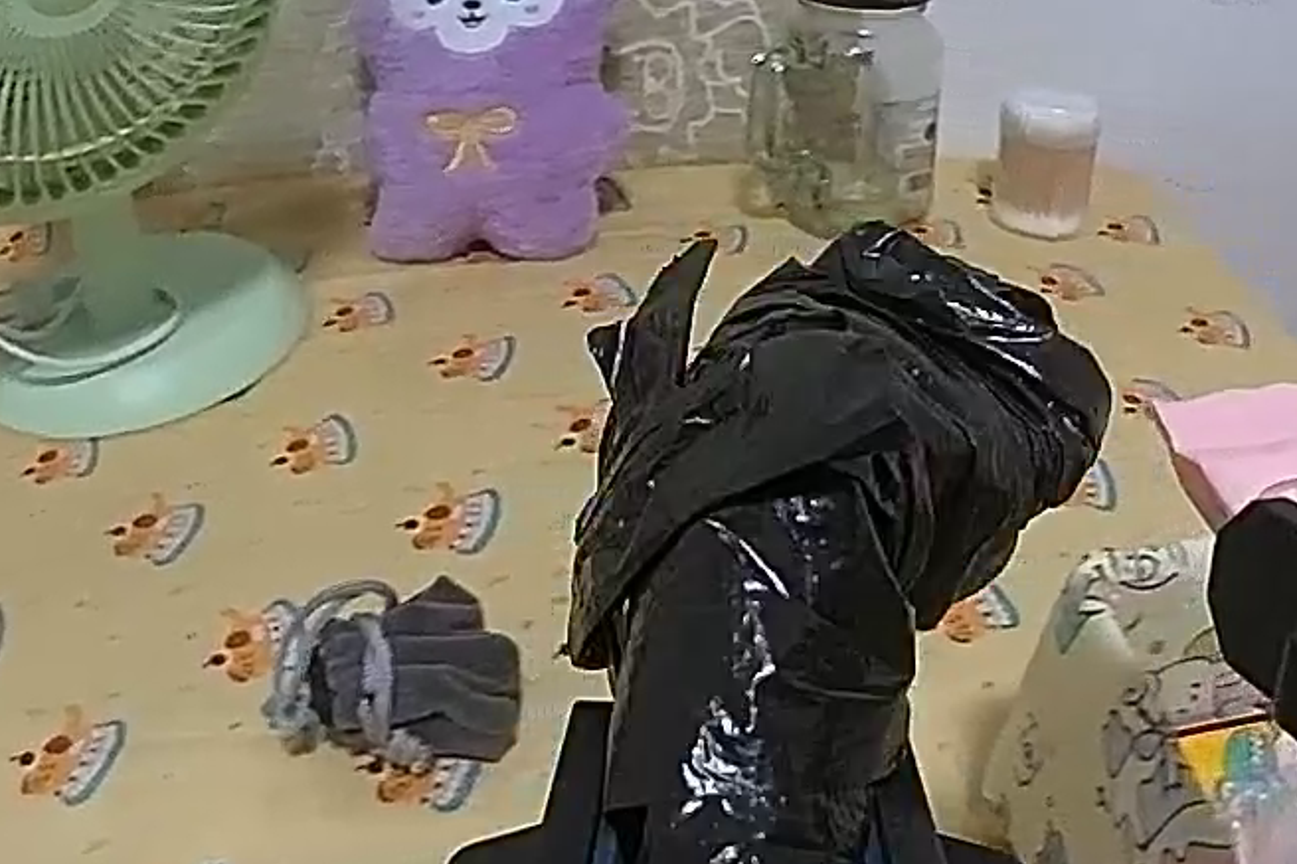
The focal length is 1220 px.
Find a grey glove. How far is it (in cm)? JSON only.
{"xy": [396, 667], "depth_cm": 32.8}
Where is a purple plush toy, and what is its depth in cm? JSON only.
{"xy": [485, 74], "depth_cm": 57.2}
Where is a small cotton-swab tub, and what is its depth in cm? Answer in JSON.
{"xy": [1044, 163], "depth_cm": 63.2}
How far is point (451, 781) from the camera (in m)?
0.336
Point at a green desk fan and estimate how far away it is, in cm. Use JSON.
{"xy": [40, 14], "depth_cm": 34.9}
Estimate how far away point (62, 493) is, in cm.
44.6
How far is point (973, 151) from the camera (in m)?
0.748
